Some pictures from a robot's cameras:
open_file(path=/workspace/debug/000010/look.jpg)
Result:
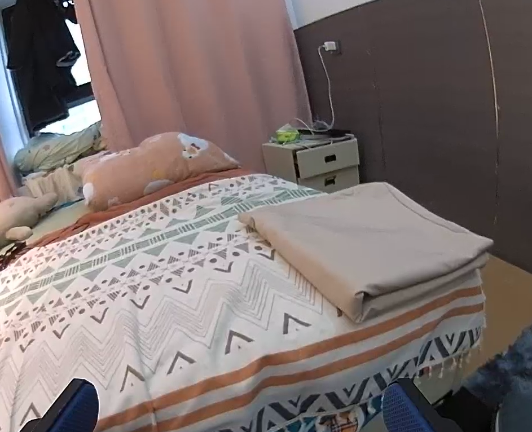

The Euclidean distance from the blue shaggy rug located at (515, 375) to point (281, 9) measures 226.3 centimetres.
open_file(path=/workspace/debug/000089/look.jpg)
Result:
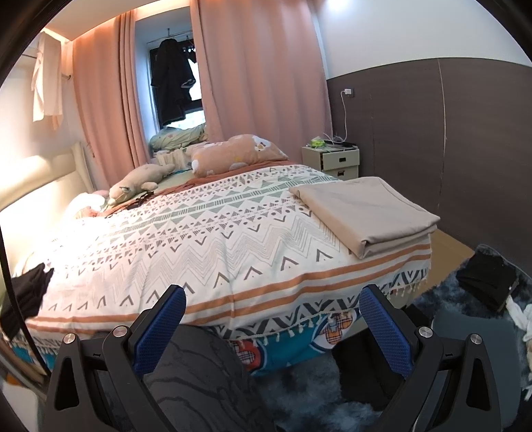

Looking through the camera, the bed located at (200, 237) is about 59.9 centimetres away.
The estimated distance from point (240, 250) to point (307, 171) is 71.5 centimetres.
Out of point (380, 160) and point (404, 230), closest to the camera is point (404, 230).
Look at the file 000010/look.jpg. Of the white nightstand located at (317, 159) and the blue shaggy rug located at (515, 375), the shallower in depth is the blue shaggy rug.
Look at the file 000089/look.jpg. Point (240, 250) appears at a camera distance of 51.2 centimetres.
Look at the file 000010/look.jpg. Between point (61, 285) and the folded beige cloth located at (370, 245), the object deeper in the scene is point (61, 285).
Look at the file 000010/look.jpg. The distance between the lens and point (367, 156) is 189.4 centimetres.
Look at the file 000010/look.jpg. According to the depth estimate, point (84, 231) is 105.2 centimetres from the camera.
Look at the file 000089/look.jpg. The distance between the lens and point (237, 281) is 41.3 centimetres.
